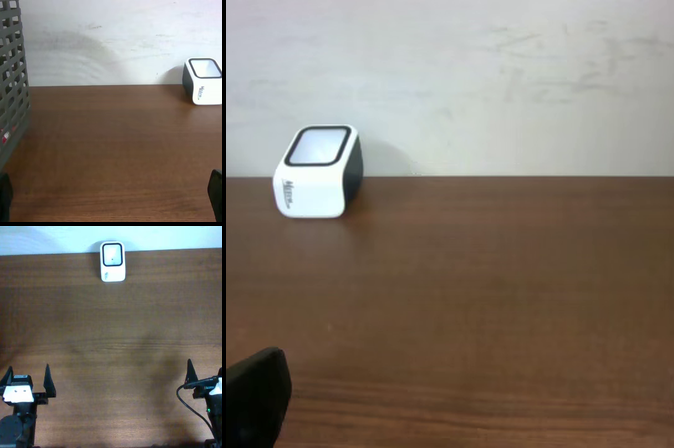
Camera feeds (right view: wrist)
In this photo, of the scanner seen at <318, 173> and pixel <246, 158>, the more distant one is pixel <246, 158>.
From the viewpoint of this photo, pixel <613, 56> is 0.54m away.
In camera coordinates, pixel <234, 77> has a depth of 0.61m.
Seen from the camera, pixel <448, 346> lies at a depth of 0.33m.
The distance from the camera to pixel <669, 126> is 0.57m.
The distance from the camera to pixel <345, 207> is 0.53m.
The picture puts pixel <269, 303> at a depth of 0.40m.
